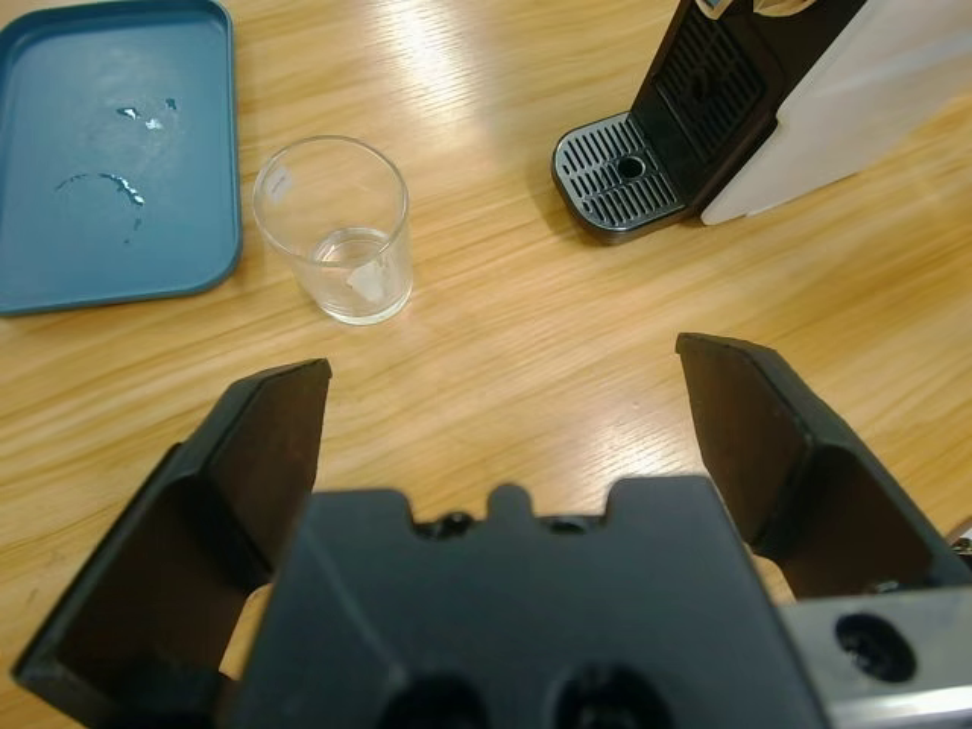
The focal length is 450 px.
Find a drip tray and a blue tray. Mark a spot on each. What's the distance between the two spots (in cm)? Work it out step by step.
Drip tray: pixel (615, 186), depth ~ 30.6 cm
Blue tray: pixel (119, 183), depth ~ 28.8 cm
Offset across the image ~ 32.6 cm
Depth offset = 30.6 - 28.8 = 1.8 cm
Distance = sqrt(offset across the image**2 + depth offset**2) = sqrt(32.6**2 + 1.8**2) = 32.6 cm
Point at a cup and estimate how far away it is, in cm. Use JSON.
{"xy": [328, 196], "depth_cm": 27.4}
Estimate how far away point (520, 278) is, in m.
0.311
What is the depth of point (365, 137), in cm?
32.2
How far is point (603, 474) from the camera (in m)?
0.288
